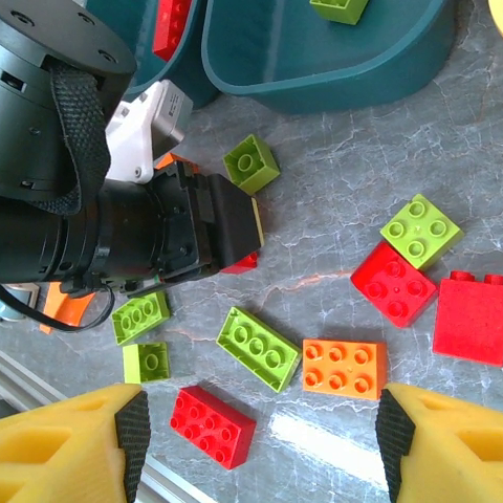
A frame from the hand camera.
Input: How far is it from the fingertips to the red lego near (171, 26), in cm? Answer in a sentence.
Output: The gap between the jaw tips and the red lego near (171, 26) is about 36.6 cm.
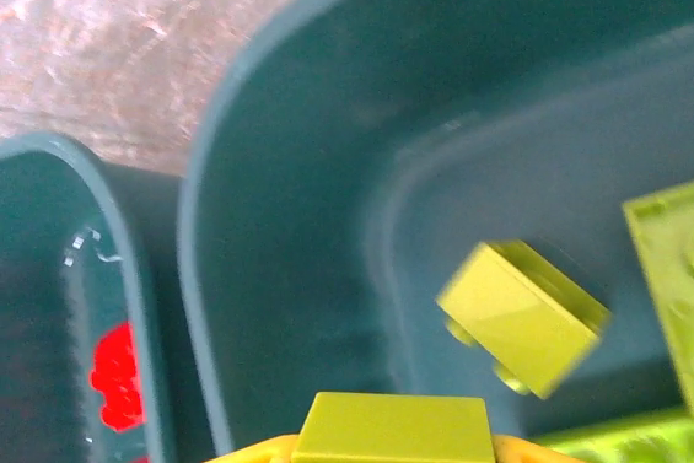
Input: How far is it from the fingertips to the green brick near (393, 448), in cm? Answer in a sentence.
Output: The gap between the jaw tips and the green brick near (393, 448) is about 1.9 cm.
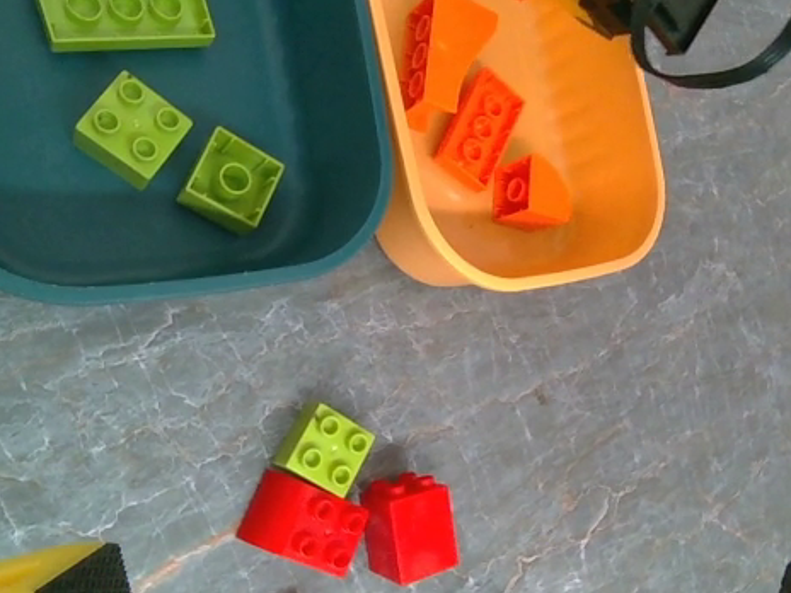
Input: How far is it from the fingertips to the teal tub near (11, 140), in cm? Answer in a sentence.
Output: The gap between the jaw tips and the teal tub near (11, 140) is about 25.5 cm.
